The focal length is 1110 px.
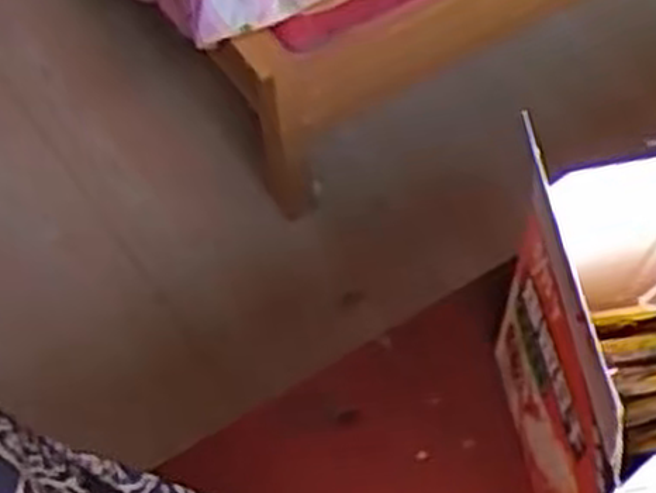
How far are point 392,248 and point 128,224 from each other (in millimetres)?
417

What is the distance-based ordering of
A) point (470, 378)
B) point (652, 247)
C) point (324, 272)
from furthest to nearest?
point (324, 272)
point (470, 378)
point (652, 247)

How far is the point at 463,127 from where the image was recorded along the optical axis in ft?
5.566

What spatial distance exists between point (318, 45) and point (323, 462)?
0.971 m

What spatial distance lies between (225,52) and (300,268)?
38.0 cm

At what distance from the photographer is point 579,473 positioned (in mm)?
442

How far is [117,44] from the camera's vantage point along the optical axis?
6.297 feet

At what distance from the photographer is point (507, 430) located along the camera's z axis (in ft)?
1.808

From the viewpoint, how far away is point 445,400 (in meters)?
0.565

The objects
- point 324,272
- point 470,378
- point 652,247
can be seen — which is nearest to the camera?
point 652,247

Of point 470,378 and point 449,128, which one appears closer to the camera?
point 470,378

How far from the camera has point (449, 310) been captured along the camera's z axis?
58.9 cm

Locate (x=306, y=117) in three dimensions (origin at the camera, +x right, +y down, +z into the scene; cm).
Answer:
(-2.8, -17.3, 153.4)

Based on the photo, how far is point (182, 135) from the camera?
1770mm

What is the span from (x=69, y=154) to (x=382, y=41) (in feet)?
1.995

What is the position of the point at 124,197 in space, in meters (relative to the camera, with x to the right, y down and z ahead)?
(-0.311, -0.073, 1.775)

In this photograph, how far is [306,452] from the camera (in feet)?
1.846

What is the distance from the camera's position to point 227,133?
1.735 meters

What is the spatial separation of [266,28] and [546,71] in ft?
2.483

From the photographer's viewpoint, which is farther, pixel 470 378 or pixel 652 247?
pixel 470 378

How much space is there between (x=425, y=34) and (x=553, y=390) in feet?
3.686

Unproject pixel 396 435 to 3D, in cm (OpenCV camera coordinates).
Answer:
(3.5, 9.6, 56.1)

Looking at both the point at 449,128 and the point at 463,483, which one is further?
the point at 449,128
